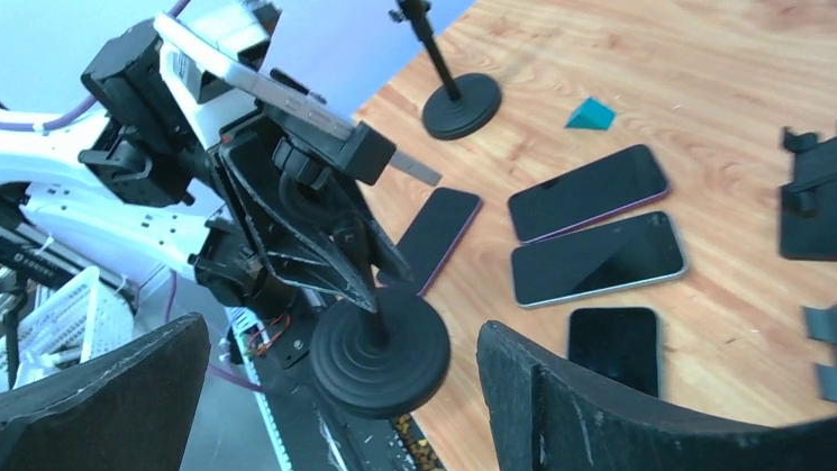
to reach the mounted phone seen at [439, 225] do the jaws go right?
Yes
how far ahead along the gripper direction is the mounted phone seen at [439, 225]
Roughly 0.322m
